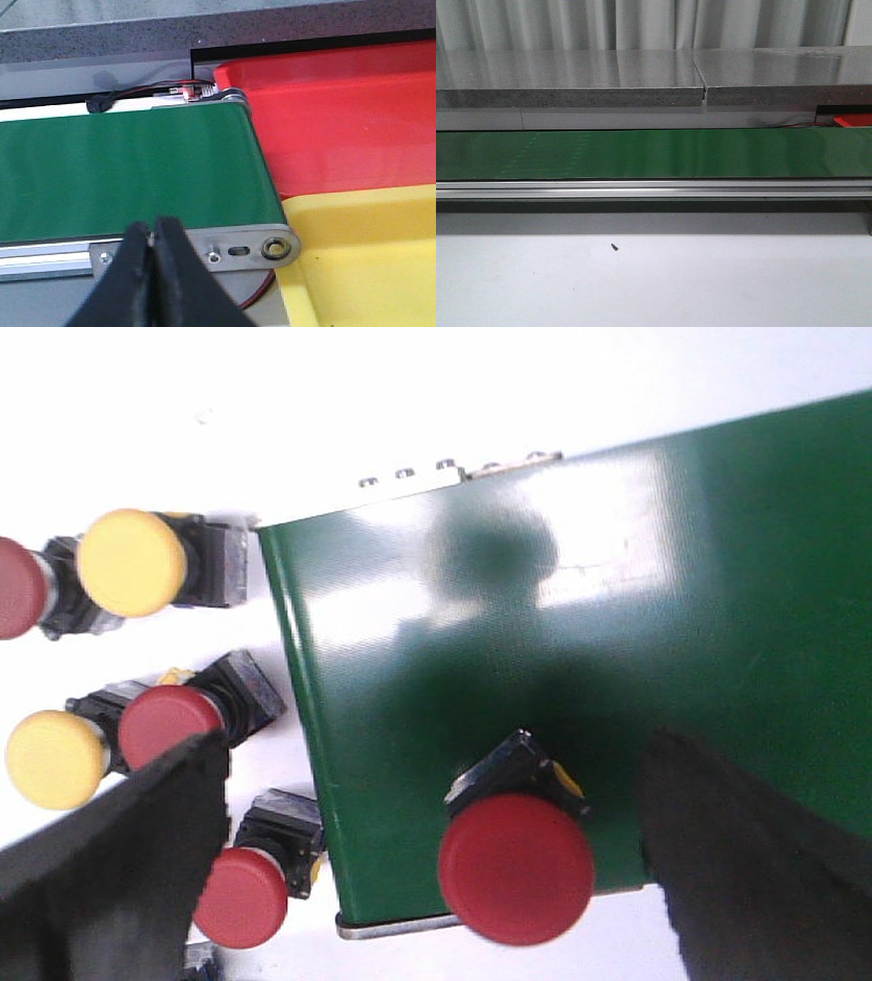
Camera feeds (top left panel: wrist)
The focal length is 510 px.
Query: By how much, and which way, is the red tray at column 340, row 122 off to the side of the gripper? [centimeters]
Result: 18.2 centimeters right.
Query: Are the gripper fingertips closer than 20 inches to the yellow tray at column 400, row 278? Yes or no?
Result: Yes.
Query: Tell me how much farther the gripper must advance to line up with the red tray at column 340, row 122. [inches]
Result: ~14.8 inches.
